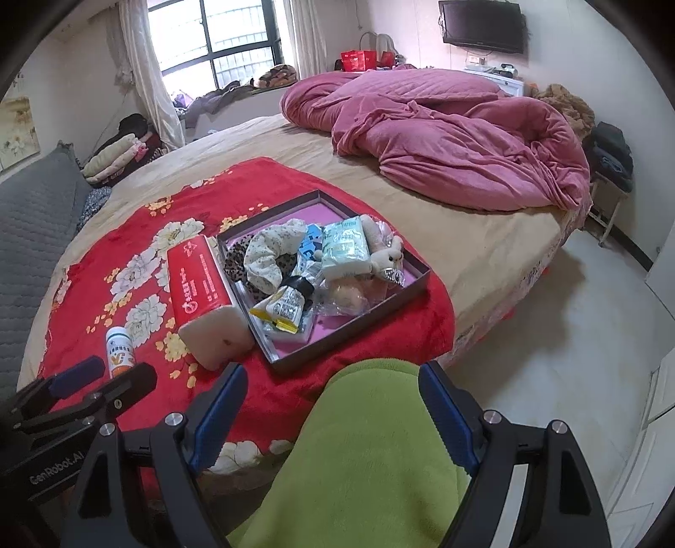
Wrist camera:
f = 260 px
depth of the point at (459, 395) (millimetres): 86
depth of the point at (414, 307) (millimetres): 321
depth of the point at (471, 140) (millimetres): 454
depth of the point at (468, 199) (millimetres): 443
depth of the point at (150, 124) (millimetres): 1623
